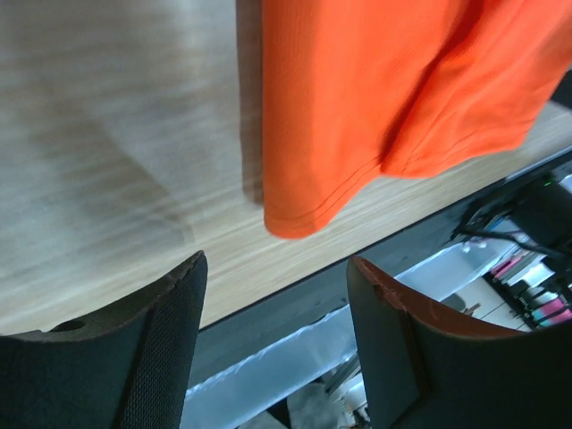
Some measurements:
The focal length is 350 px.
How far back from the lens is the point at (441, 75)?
13.5 centimetres from the camera.
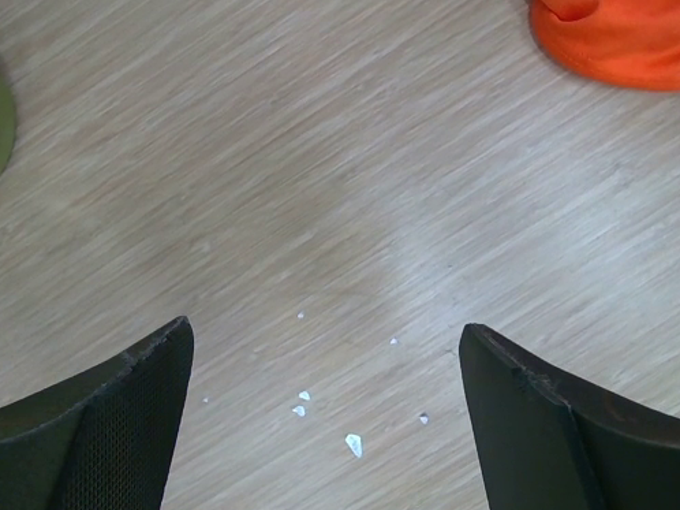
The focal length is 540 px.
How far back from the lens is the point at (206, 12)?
31.8 centimetres from the camera.
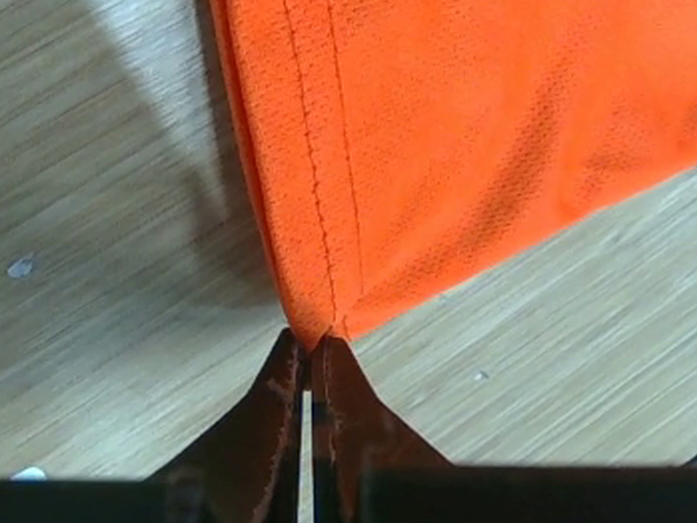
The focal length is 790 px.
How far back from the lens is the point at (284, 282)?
13.9 centimetres from the camera.
